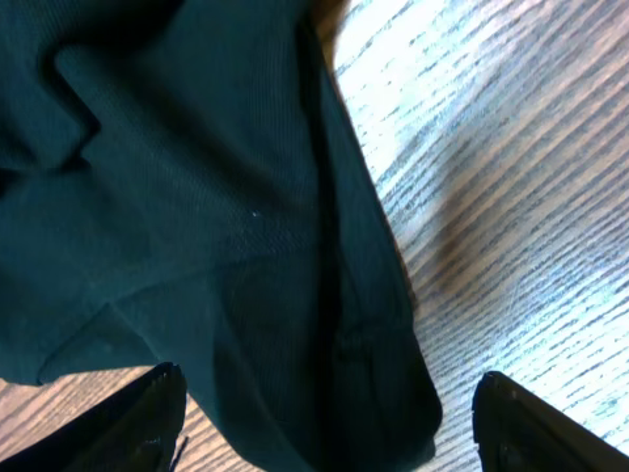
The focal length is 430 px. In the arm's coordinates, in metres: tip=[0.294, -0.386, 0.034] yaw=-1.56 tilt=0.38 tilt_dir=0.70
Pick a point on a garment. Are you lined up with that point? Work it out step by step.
Garment: pixel (150, 223)
Going straight down, the gripper lands at: (354, 340)
Offset right in the picture ≈ -0.057 m
Offset up in the picture ≈ 0.033 m
Picture right, in the arm's axes = (cos(yaw), sin(yaw)) = (cos(-1.56), sin(-1.56)) = (0.011, -1.000)
Picture up, in the arm's axes = (-sin(yaw), cos(yaw)) = (1.000, 0.011)
Move = offset right × picture right + offset up × picture up = -0.057 × (0.011, -1.000) + 0.033 × (1.000, 0.011) = (0.032, 0.057) m
New position = tip + move = (0.294, -0.386) + (0.032, 0.057) = (0.326, -0.329) m
Length of the move = √(0.032² + 0.057²) = 0.065 m
Lined up (within 0.02 m)? 0.065 ≥ 0.02, so no
